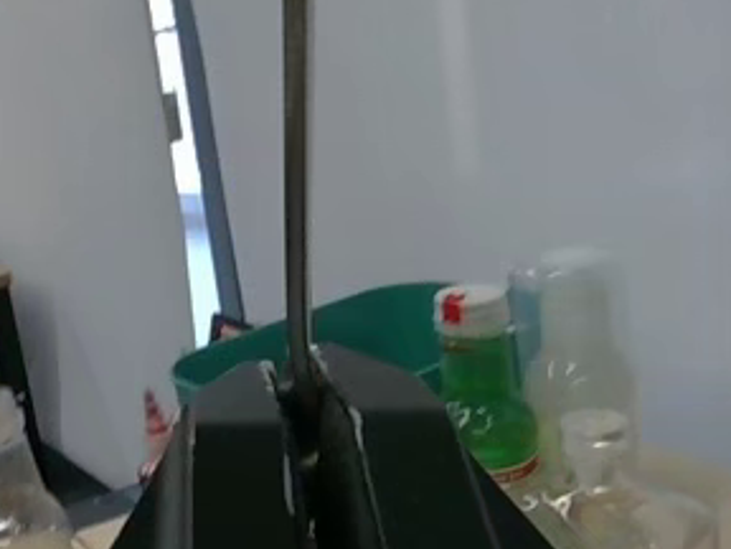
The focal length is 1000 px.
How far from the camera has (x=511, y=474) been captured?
1.808 ft

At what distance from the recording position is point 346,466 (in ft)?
0.243

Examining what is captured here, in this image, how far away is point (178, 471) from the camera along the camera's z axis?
7.2 centimetres

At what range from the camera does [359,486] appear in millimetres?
71

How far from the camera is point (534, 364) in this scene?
0.573 metres

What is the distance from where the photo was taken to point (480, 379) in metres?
0.551

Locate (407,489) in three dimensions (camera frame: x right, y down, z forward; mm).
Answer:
(3, 15, 69)

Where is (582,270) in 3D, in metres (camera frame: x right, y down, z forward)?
(0.119, -0.002, 0.590)

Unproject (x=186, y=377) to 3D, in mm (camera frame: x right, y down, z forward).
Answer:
(-118, 67, 642)

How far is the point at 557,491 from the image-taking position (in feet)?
1.571

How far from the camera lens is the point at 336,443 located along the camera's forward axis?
7.8 centimetres

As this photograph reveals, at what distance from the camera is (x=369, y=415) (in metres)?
0.076
